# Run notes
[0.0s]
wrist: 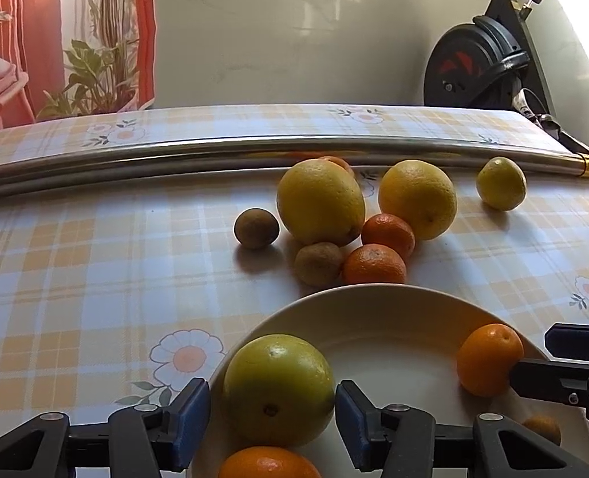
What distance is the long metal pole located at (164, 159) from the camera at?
32.4 cm
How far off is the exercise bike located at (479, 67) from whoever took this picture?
115.6 cm
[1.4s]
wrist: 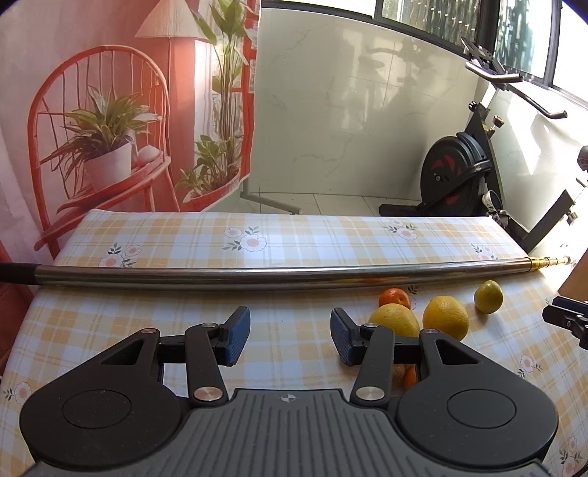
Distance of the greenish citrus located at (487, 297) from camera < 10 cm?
No
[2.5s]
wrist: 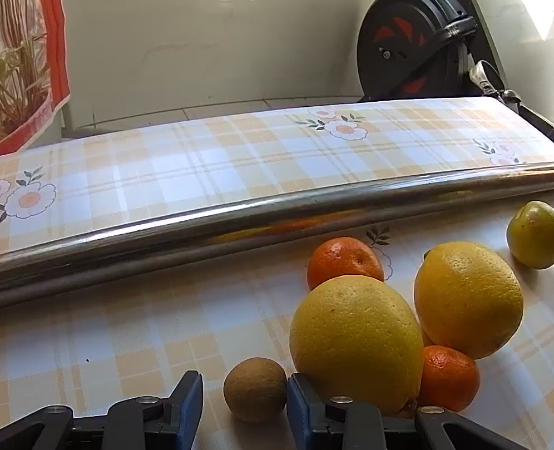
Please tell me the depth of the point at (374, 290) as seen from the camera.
16.1 cm
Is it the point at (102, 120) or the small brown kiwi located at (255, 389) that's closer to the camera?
The small brown kiwi located at (255, 389)
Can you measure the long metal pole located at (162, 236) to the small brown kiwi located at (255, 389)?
9.4 cm
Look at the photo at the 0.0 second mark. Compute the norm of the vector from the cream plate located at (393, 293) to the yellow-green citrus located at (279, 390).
10.9 cm
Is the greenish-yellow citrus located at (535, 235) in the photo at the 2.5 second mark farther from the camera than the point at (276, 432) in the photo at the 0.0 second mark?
Yes
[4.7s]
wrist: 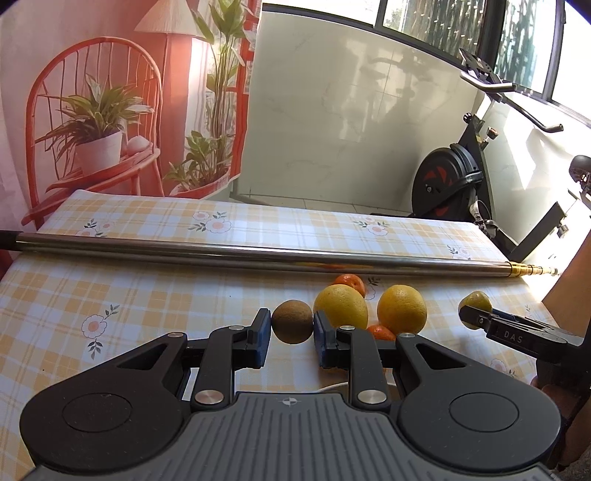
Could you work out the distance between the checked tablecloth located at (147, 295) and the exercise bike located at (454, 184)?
121.5 cm
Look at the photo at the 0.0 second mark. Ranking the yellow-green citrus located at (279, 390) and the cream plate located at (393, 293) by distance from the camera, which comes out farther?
The cream plate
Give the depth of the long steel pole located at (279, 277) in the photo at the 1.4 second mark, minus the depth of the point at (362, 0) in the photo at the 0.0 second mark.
-99.9 cm
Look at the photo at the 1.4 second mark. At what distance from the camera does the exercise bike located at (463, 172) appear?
100.5 cm
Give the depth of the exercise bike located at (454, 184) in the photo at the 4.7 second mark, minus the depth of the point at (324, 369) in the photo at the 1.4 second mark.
78.2 cm
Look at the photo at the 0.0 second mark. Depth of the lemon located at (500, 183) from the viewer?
33.9 cm
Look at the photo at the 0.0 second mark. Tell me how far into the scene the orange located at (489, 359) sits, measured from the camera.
19.0 cm
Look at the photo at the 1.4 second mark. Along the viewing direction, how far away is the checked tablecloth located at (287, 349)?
27.1 cm
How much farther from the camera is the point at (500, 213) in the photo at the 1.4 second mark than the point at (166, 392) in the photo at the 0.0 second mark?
50.0 cm
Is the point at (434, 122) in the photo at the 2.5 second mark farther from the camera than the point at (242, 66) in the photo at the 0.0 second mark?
No
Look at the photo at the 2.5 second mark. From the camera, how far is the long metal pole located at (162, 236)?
20.6 cm
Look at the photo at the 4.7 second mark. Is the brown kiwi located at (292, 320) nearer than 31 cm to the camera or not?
Yes
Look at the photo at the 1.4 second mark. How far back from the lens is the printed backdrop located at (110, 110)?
45.5 cm
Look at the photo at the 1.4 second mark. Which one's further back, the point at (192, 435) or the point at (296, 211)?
The point at (296, 211)
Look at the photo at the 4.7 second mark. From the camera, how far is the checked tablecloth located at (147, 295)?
27.8 cm
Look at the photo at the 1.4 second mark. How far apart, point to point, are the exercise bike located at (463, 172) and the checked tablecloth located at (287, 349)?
115.6 cm
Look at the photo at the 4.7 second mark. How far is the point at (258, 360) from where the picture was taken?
10.1 cm
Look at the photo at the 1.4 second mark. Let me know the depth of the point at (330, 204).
146.5 cm
